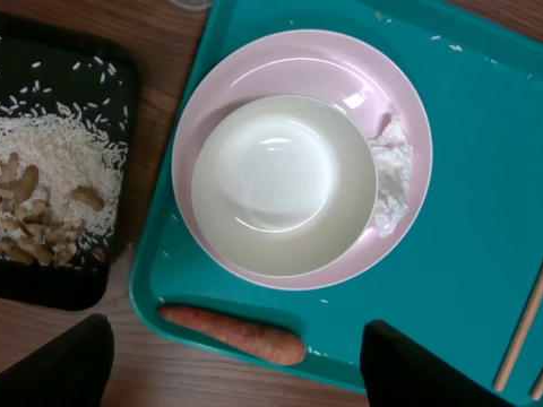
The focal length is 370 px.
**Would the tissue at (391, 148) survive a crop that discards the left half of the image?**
yes

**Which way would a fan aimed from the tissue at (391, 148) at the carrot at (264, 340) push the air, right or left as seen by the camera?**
left

